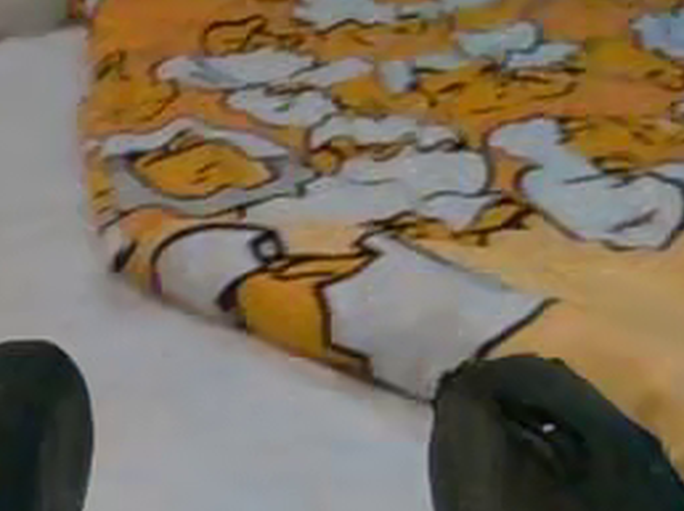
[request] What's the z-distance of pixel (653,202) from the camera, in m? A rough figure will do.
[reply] The distance from the camera to pixel (653,202) is 0.71 metres.
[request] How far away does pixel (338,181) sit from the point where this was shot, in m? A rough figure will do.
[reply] The distance from the camera to pixel (338,181) comes out to 0.73 metres.
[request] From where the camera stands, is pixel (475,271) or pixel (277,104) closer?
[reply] In this photo, of pixel (475,271) and pixel (277,104), the one closer to the camera is pixel (475,271).
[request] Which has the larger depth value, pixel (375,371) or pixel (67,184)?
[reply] Looking at pixel (375,371) and pixel (67,184), the one further back is pixel (67,184).
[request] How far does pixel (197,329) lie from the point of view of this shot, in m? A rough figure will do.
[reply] The z-distance from the camera to pixel (197,329) is 0.56 metres.
